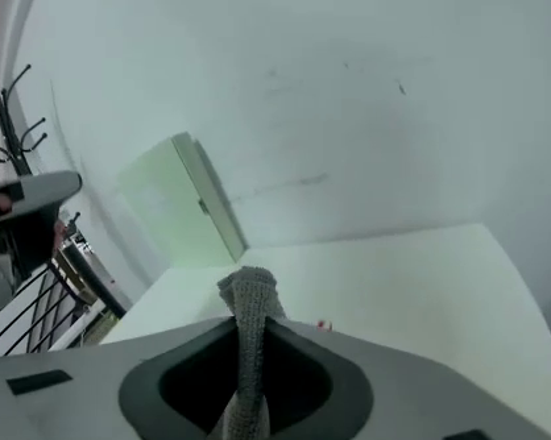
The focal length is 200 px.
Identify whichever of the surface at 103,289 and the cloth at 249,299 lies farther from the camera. Between the surface at 103,289 and the cloth at 249,299, the object deeper in the scene is the surface at 103,289.
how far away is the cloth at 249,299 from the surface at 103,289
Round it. The distance separating the surface at 103,289 and the cloth at 249,299 is roughly 85 centimetres.
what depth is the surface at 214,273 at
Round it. The surface at 214,273 sits 47 centimetres from the camera.
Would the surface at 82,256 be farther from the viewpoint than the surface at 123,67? Yes.
